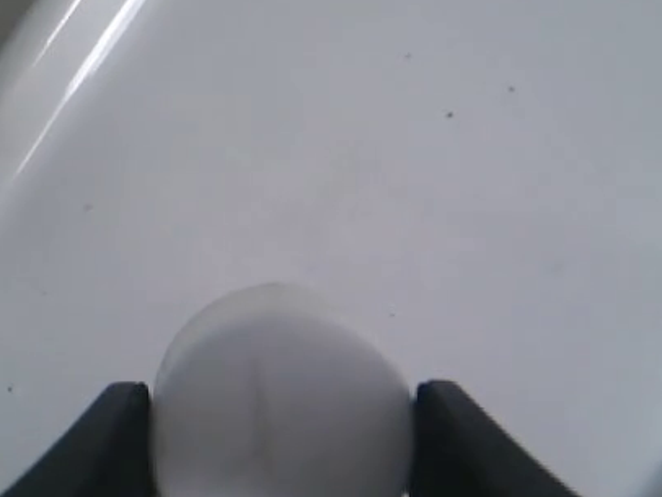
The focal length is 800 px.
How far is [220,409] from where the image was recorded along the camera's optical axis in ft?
0.338

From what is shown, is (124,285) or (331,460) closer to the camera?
(331,460)

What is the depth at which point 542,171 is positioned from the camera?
18.2 centimetres

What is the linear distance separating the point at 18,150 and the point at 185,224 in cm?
3.8

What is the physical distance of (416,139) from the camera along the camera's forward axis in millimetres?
177

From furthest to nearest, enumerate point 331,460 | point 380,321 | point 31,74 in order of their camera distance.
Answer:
1. point 380,321
2. point 31,74
3. point 331,460

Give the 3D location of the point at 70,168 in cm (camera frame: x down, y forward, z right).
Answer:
(-1.7, 16.7, -5.5)

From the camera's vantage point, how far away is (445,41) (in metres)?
0.174

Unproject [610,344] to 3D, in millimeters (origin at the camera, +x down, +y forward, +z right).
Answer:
(22, 191, 64)

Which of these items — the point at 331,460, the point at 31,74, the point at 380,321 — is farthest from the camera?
the point at 380,321

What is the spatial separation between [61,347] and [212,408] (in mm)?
82

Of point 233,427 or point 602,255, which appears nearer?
point 233,427

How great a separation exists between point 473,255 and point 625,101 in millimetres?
47

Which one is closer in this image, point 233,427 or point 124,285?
point 233,427

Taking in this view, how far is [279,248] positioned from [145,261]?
1.15 inches

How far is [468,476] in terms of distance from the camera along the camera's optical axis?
0.299 feet

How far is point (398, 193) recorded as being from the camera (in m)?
0.178

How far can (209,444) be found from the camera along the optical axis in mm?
101

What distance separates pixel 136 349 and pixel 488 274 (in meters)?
0.080

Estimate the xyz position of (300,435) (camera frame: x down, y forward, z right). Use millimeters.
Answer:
(23, 102, -4)

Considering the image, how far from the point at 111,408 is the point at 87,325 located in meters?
0.075

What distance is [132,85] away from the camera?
166 mm

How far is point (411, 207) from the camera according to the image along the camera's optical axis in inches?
7.04
